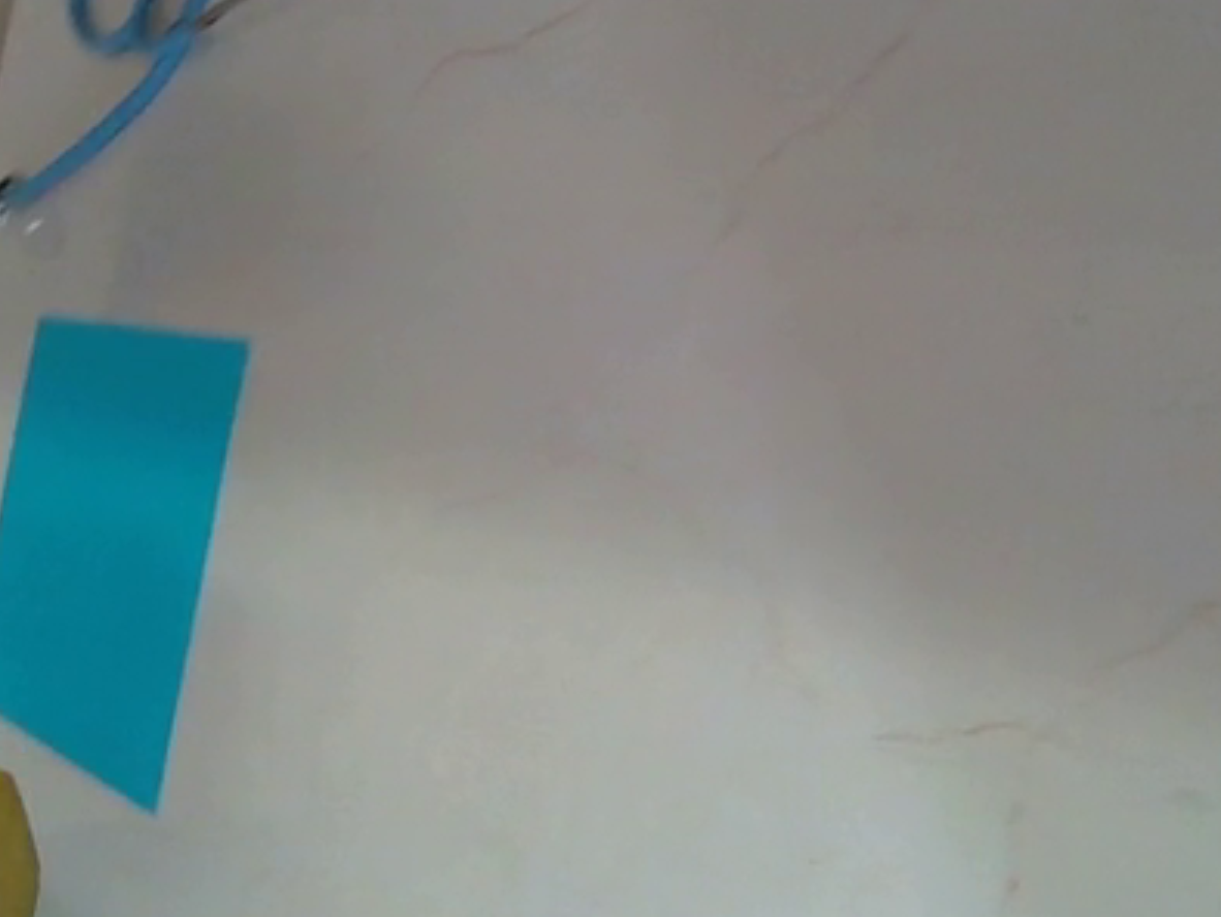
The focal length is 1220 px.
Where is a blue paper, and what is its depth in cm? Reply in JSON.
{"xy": [131, 407], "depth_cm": 55.4}
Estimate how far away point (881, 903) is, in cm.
29.3
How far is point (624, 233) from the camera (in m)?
0.380
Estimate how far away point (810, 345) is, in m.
0.331
